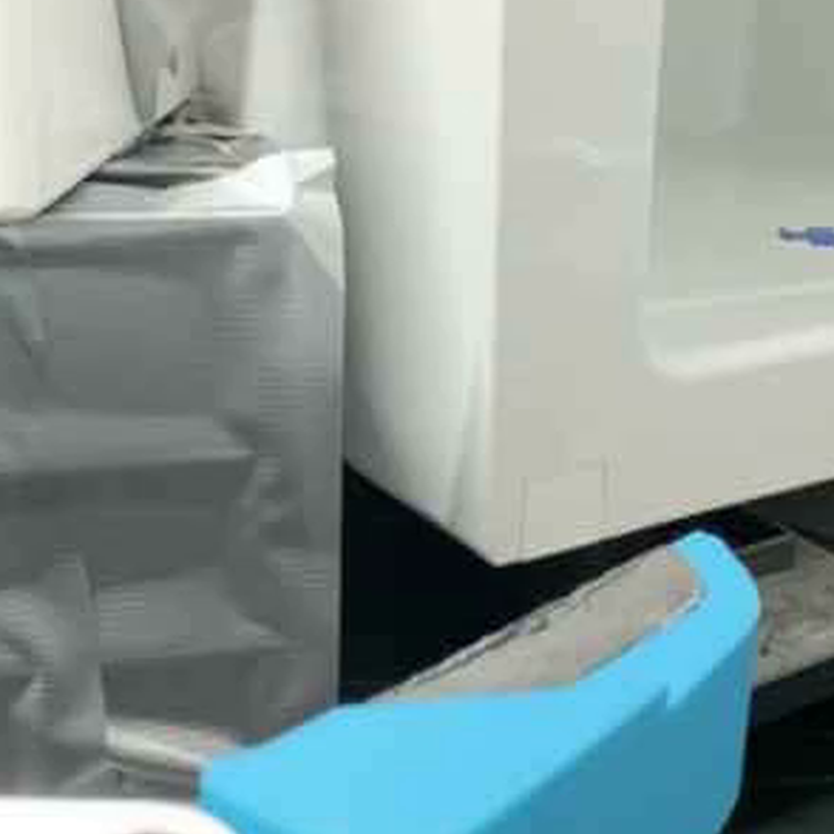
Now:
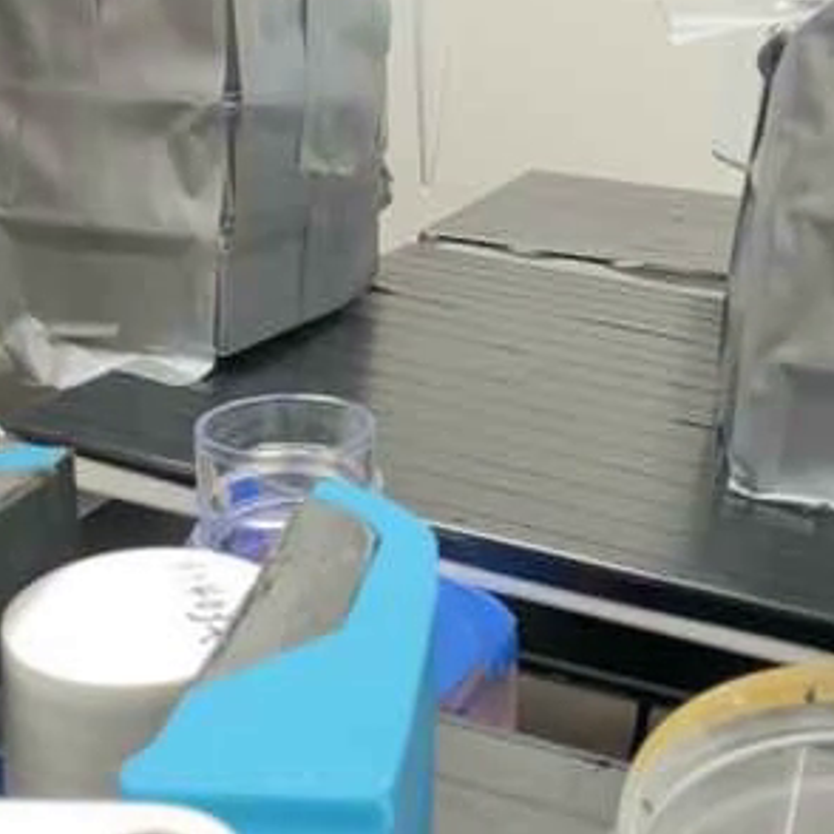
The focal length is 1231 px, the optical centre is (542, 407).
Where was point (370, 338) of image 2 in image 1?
out of view
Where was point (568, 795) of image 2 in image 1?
out of view
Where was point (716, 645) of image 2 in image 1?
out of view
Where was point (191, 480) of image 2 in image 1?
out of view
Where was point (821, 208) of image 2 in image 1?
out of view
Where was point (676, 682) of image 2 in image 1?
out of view
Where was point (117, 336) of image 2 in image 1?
out of view
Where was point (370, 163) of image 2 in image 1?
out of view
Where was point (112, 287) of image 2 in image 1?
out of view
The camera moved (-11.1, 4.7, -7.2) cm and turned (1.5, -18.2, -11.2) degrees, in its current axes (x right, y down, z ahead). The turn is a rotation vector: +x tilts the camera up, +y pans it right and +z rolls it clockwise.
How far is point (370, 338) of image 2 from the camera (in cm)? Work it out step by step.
In image 1: out of view, so can't triangulate
Depth ~ 40.6 cm
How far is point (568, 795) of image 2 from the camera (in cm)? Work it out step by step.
In image 1: out of view, so can't triangulate
Depth ~ 18.7 cm
